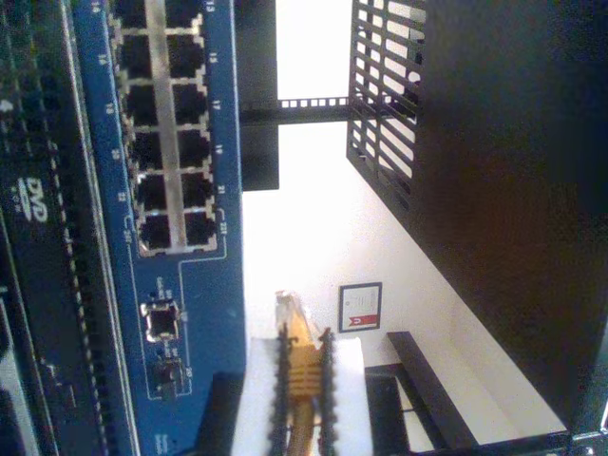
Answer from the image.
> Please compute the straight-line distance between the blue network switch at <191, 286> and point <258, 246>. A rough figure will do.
Just about 137 inches.
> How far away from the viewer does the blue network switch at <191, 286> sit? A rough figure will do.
Roughly 8 inches from the viewpoint.
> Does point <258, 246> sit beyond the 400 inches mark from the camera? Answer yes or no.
No
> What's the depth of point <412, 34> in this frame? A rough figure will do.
That's 18 inches.
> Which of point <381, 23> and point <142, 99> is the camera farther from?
It's point <381, 23>.
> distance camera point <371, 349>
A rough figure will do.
Its depth is about 183 inches.
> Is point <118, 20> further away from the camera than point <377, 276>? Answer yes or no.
No
